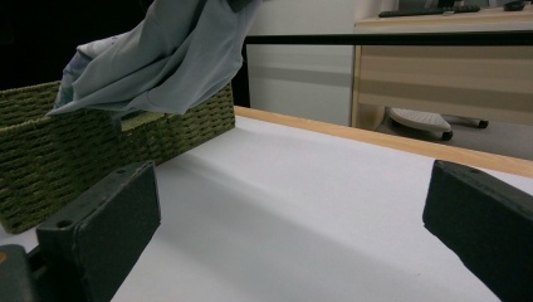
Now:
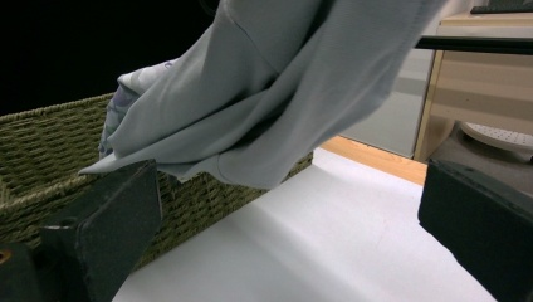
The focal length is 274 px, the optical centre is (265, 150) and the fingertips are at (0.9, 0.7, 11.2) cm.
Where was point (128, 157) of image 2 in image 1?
[87, 97]
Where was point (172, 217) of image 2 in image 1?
[120, 156]
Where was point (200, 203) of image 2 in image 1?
[142, 148]
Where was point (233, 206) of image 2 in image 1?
[170, 154]
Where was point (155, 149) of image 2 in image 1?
[108, 89]
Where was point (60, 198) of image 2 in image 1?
[33, 130]
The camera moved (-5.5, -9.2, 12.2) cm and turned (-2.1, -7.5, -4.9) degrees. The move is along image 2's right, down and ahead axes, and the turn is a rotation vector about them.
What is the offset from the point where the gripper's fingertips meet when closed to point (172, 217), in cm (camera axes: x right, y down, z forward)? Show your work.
Match in image 1: (120, 156)
Lens distortion: small
With the camera's turn undone = (120, 156) rotated by (2.1, 7.5, 4.9) degrees = (163, 136)
Shift in y = 136 - 217 = -81 px
Pixels from centre = 136 - 150 = -14 px
Depth = (focal length * move down - pixels from centre * move ahead) / shift = (274 * (-9.2) - (-14) * 12.2) / (-81) = (-2520.8 - (-170.8)) / (-81) = -2350 / (-81) = 29.0 cm
Right of the camera = (x - centre x) * depth / focal length = (172 - 265) * 29.0 / 274 = -9.8 cm
Down from the camera = (y - centre y) * depth / focal length = (217 - 150) * 29.0 / 274 = 7.1 cm
Offset = (right, down, depth) - fingertips = (-9.8, 7.1, 29.0) - (0.9, 0.7, 11.2) = (-10.7, 6.4, 17.8) cm
Would closing now pinch that exact spot? no
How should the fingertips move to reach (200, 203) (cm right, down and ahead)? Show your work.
Match in image 1: (142, 148)
Lens distortion: small
With the camera's turn undone = (142, 148) rotated by (2.1, 7.5, 4.9) degrees = (184, 130)
Shift in y = 130 - 203 = -73 px
Pixels from centre = 130 - 150 = -20 px
Depth = (focal length * move down - pixels from centre * move ahead) / shift = (274 * (-9.2) - (-20) * 12.2) / (-73) = (-2520.8 - (-244)) / (-73) = -2276.8 / (-73) = 31.2 cm
Right of the camera = (x - centre x) * depth / focal length = (200 - 265) * 31.2 / 274 = -7.4 cm
Down from the camera = (y - centre y) * depth / focal length = (203 - 150) * 31.2 / 274 = 6.0 cm
Offset = (right, down, depth) - fingertips = (-7.4, 6.0, 31.2) - (0.9, 0.7, 11.2) = (-8.3, 5.3, 20.0) cm
Would closing now pinch that exact spot? no
